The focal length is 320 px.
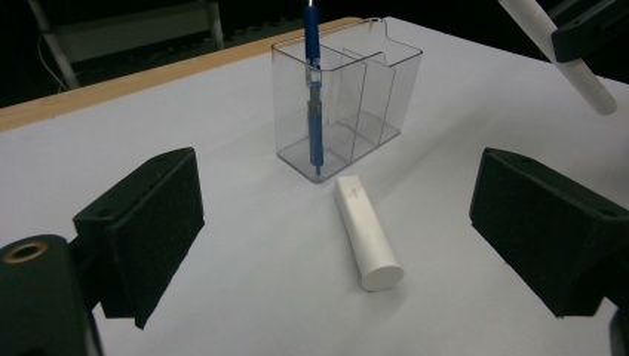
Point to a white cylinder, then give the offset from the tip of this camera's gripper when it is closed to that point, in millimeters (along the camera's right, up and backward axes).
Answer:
(367,229), offset (25, -32, -103)

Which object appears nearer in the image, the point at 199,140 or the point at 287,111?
the point at 287,111

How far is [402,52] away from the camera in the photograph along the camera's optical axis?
29.9cm

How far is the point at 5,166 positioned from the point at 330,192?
0.286 m

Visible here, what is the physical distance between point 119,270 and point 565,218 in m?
0.092

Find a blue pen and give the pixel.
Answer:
(312, 89)

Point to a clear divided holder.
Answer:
(349, 97)

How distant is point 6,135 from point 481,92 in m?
0.538

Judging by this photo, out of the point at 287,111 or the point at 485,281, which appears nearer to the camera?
the point at 485,281

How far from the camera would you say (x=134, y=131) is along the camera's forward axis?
1.078ft

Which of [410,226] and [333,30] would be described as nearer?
[410,226]

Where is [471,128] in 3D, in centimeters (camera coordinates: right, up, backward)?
(17.3, 5.5, -35.5)

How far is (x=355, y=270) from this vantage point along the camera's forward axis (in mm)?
217

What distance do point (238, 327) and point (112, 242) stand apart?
0.146 m

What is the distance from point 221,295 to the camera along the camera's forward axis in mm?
199

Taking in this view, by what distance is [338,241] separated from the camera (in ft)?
0.770

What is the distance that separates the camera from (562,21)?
200mm

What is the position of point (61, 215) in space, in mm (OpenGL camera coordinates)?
(-192, -29, -243)

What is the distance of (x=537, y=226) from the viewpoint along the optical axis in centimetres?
7.5

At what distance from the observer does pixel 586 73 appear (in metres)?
0.213
